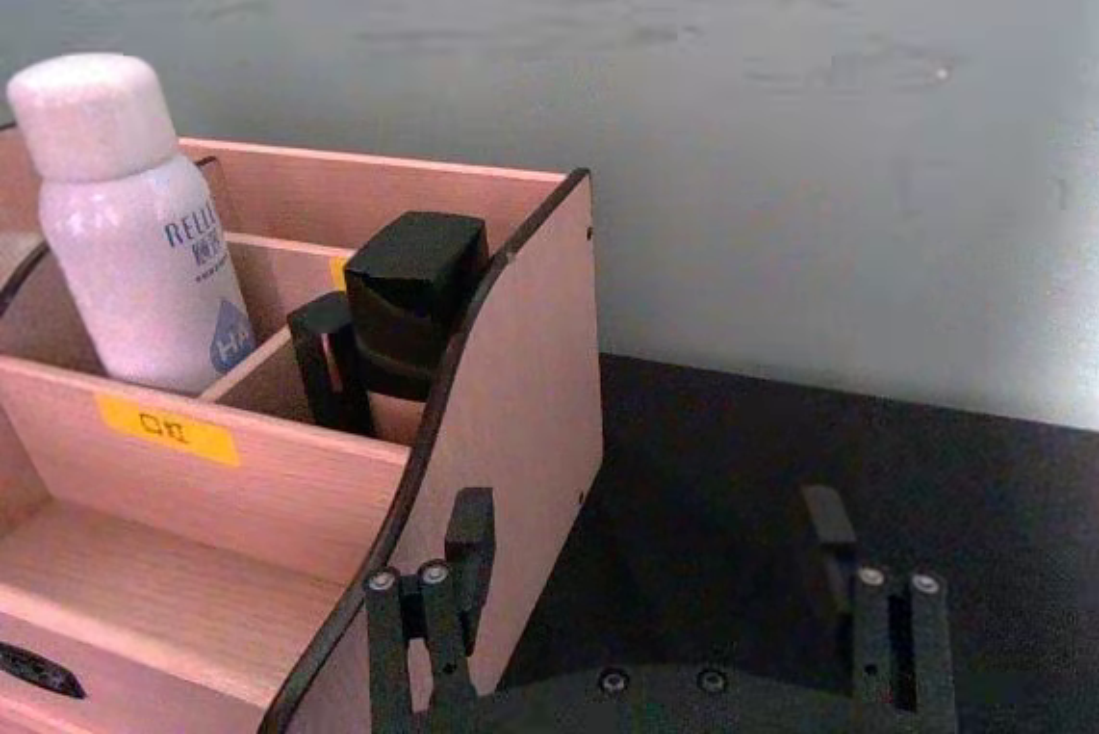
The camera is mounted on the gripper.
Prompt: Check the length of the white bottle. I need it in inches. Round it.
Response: ~4 inches.

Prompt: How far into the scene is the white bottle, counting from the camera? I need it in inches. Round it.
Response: ~8 inches.

